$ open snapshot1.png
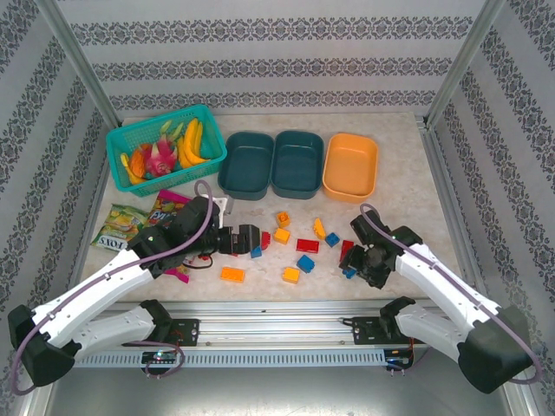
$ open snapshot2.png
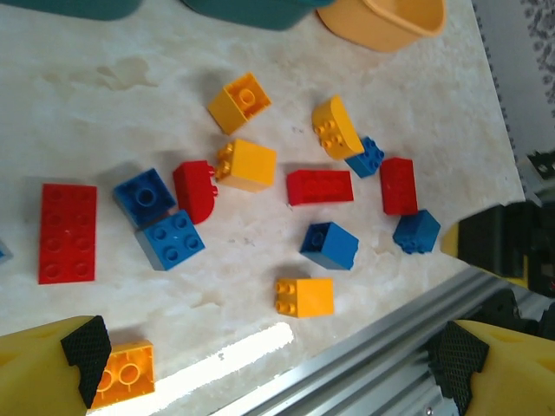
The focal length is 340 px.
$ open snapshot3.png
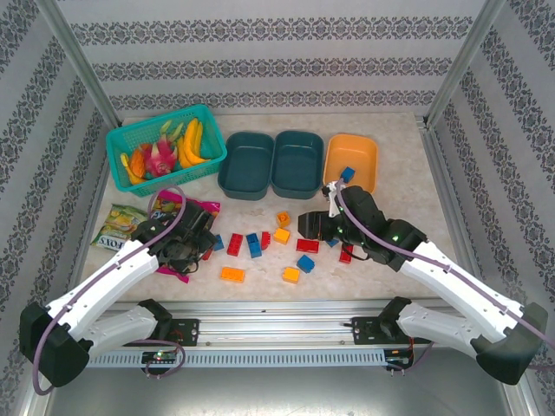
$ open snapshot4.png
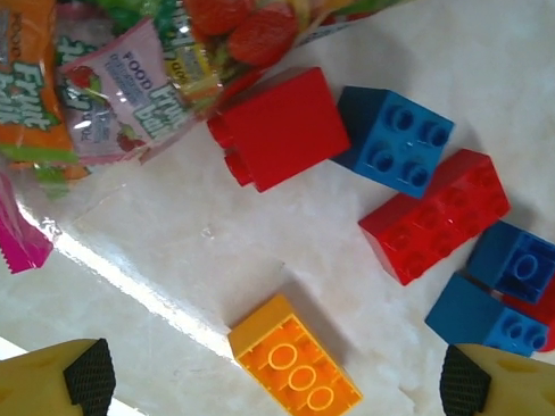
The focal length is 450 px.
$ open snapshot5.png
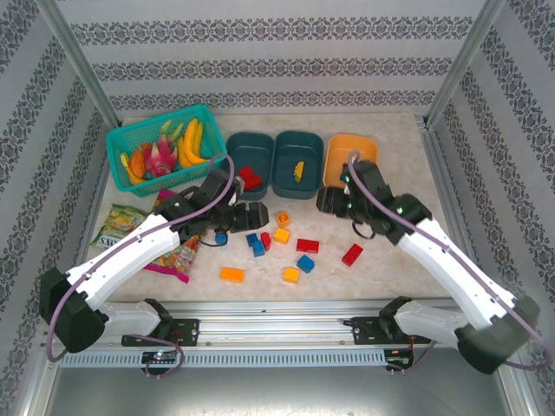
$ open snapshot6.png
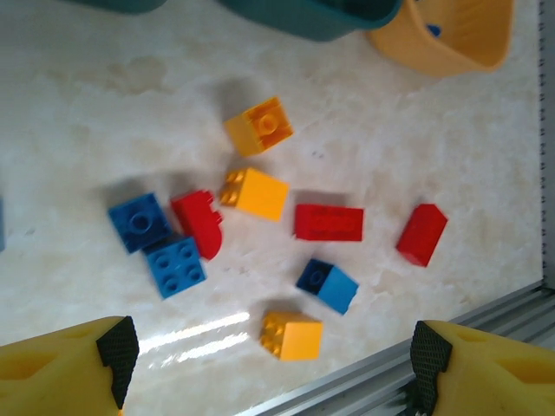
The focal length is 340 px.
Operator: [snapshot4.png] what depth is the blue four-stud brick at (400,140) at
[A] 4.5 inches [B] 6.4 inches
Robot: B
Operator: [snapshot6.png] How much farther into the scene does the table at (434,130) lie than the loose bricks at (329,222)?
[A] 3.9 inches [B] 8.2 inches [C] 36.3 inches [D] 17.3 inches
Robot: A
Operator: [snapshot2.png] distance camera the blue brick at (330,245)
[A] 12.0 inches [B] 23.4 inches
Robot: A
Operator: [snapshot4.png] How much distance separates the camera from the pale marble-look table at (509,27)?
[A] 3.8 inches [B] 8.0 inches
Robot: B
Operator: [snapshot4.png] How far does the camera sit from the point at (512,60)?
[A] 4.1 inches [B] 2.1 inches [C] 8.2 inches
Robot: C
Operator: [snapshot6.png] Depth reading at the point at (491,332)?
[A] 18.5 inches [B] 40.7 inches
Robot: A
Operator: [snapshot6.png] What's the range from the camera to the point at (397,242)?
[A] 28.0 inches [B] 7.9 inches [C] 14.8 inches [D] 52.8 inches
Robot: C
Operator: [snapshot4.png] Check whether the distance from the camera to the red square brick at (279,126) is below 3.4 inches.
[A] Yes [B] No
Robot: B
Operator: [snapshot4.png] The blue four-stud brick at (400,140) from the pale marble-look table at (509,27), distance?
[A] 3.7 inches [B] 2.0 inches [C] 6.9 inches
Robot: A
